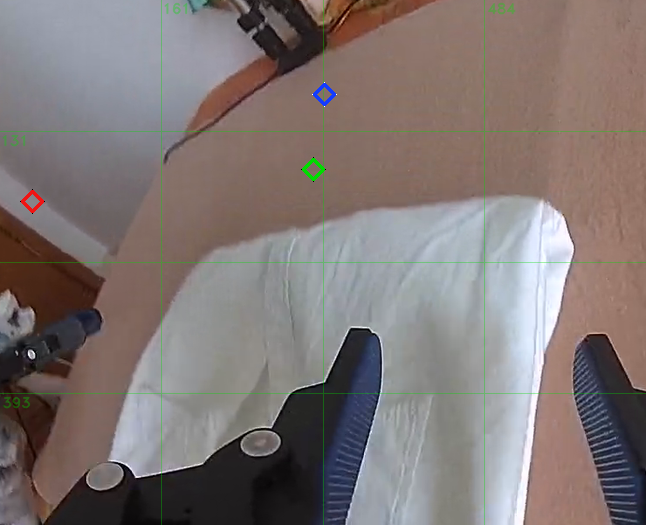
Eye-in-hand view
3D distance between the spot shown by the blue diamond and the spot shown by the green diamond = 9.7 cm
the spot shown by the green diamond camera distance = 40.2 cm
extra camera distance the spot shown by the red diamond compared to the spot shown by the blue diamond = 121.4 cm
